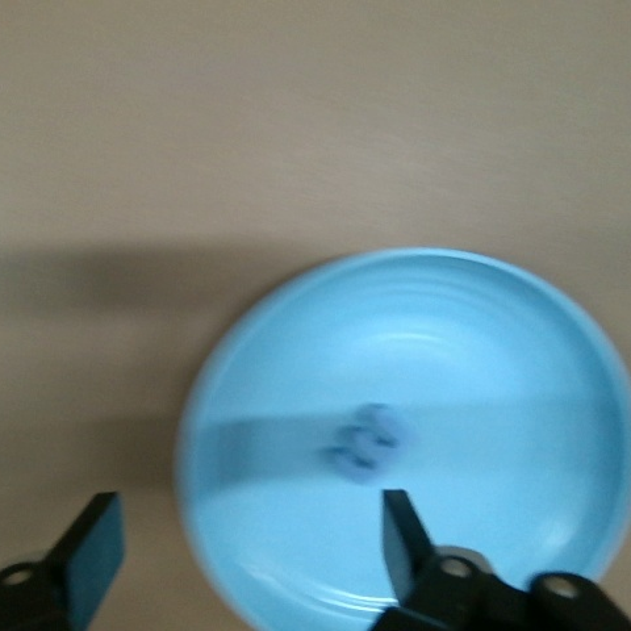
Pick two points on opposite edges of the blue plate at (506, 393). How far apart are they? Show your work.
Actual size ≈ 19.7 cm
Edges: (179, 482), (630, 382)
Apparent size = sqrt((630 - 179)^2 + (482 - 382)^2) = 462 px
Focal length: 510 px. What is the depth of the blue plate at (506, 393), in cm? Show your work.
Depth = focal length * actual size / apparent size = 510 * 19.7 / 462 = 21.7 cm
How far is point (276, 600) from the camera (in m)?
0.24
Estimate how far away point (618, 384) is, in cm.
21.6
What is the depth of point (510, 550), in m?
0.24
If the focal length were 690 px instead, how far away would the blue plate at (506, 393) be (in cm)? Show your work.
Depth = focal length * actual size / apparent size = 690 * 19.7 / 462 = 29.4 cm
